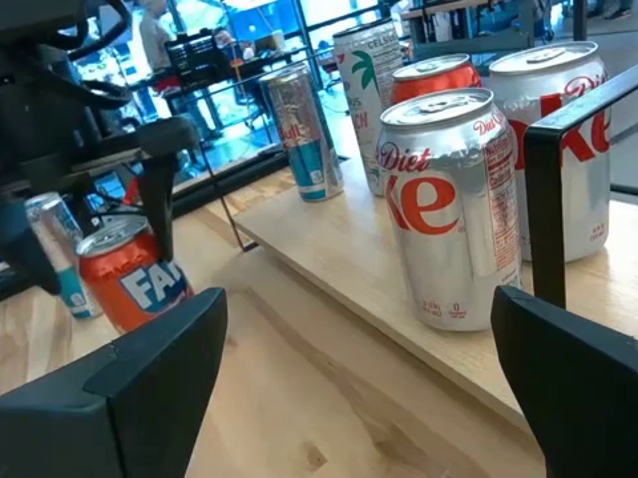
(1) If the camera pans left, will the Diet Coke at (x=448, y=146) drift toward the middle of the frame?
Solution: no
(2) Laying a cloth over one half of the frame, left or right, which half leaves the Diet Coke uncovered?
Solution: left
